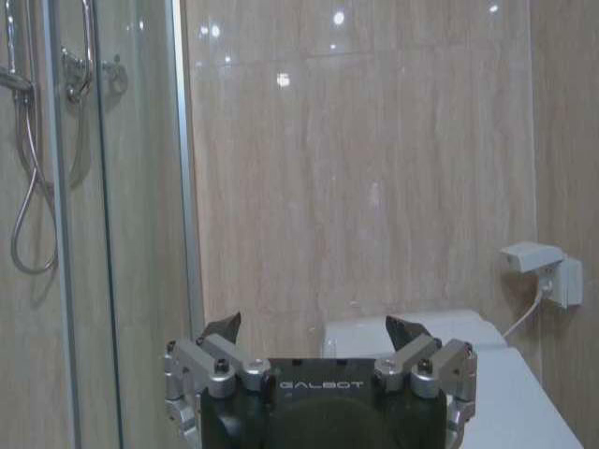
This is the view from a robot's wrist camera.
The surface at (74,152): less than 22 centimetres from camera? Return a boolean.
False
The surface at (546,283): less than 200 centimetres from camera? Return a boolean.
True
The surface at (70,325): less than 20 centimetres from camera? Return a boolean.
False
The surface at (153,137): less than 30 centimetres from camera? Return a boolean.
False
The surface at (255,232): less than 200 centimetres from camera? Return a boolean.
True
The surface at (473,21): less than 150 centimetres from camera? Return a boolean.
True
